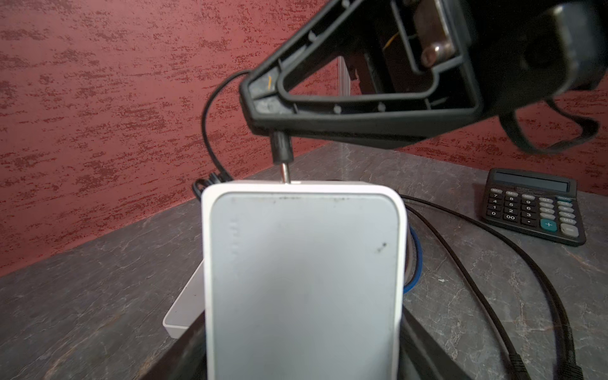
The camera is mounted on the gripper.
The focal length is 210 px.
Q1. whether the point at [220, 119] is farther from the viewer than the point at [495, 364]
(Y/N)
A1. Y

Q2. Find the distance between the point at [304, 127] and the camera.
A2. 3.1 inches

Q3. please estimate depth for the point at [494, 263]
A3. 11.9 inches

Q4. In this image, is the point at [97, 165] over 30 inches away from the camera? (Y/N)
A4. N

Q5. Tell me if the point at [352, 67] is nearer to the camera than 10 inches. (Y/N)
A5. Y

